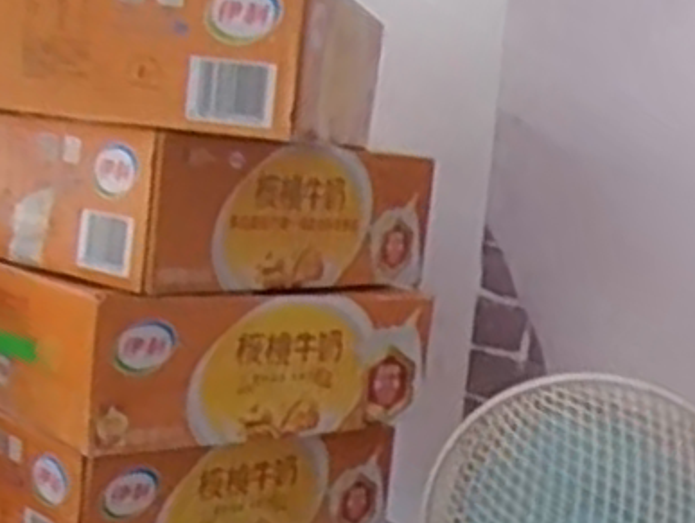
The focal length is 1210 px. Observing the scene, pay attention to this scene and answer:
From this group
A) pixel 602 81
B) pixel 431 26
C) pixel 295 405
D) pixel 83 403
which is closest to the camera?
pixel 83 403

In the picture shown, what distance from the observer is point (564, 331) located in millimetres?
1056

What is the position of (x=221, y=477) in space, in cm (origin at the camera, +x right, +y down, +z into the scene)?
(-9.3, 16.0, 88.8)

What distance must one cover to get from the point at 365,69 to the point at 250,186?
0.180 m

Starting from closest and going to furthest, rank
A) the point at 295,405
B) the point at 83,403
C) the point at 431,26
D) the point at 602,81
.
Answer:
1. the point at 83,403
2. the point at 295,405
3. the point at 602,81
4. the point at 431,26

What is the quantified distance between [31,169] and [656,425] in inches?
18.29

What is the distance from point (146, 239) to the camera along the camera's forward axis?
2.603 ft

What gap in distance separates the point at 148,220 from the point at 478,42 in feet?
2.236

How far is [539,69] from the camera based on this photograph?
103.0cm

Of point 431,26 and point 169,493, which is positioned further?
point 431,26

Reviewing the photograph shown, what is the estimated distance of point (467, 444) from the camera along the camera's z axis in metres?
0.787

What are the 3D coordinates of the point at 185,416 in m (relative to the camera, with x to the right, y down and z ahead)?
(-0.114, 0.109, 0.843)

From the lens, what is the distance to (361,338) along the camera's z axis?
922 mm

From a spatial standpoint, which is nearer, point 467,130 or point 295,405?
point 295,405

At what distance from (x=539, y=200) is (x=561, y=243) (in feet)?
0.137

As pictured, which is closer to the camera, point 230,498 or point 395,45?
point 230,498

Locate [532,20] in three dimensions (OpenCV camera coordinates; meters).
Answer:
(0.155, -0.202, 1.029)

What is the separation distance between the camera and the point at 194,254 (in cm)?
82.1

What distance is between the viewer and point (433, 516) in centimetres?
80.5

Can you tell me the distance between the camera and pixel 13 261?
879 mm

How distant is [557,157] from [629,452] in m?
0.324

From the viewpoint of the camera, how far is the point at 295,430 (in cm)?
90.4

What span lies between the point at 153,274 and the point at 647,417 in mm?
336
